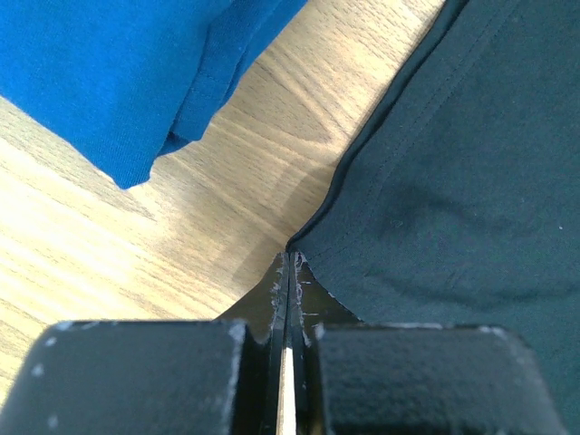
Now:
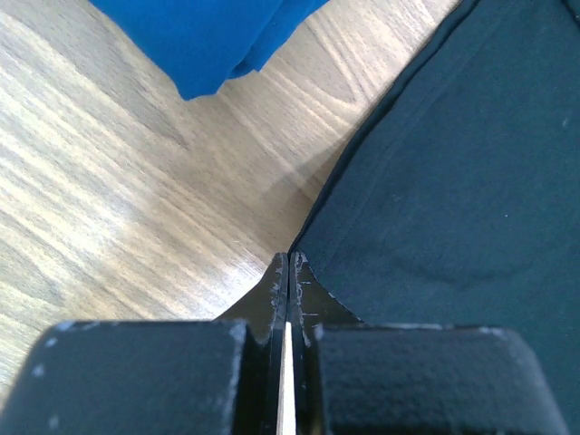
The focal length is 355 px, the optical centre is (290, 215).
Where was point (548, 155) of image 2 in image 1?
out of view
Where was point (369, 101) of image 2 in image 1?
[348, 135]
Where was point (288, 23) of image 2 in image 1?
[217, 85]
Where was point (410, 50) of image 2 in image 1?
[393, 66]
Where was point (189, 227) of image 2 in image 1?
[170, 295]
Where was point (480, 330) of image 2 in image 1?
on the gripper
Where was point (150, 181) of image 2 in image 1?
[125, 256]
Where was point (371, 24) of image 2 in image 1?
[339, 46]
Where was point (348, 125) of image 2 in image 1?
[326, 167]
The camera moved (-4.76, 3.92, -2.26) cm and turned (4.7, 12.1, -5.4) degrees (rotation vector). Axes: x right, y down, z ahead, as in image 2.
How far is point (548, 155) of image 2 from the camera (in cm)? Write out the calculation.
Match in image 1: out of view, so can't triangulate
Depth ≈ 22.2 cm
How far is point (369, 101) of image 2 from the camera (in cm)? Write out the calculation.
Match in image 1: (348, 135)
Lens distortion: small
With the camera's turn undone = (348, 135) rotated by (-4.7, -12.1, 5.4) degrees = (278, 168)
Shift in x = 278 - 369 = -91 px
Pixels from centre = 278 - 290 = -12 px
Depth = (focal length × move right - pixels from centre × move ahead) / shift = (355 × (-4.76) - (-12) × (-2.26)) / (-91) = (-1689.8 - 27.12) / (-91) = -1716.92 / (-91) = 18.9 cm
